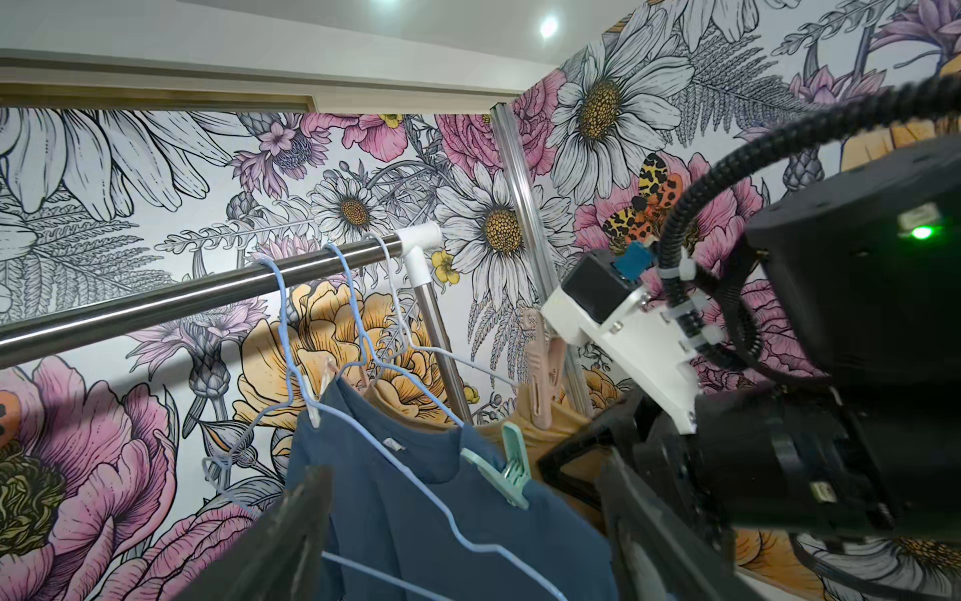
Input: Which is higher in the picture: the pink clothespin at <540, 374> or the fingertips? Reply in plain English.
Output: In the picture, the pink clothespin at <540, 374> appears higher than the fingertips.
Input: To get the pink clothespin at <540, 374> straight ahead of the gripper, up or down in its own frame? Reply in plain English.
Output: In the gripper's own frame, pointing straight at the pink clothespin at <540, 374> requires the gripper to move down.
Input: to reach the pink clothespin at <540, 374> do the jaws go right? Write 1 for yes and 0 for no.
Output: 1
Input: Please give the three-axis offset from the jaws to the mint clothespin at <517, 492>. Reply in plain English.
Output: I'd say 2.9 cm to the right, 10.9 cm down and 7.0 cm forward.
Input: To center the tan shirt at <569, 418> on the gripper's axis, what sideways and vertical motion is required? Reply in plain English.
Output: The alignment correction needed for the tan shirt at <569, 418> in the gripper frame is 6.5 cm to the right and 8.0 cm down.
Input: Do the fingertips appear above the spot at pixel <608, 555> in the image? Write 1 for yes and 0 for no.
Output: 1.
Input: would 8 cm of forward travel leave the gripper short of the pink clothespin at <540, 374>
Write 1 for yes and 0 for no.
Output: 1
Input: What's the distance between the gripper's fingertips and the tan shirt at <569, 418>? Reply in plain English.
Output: 14.2 cm.
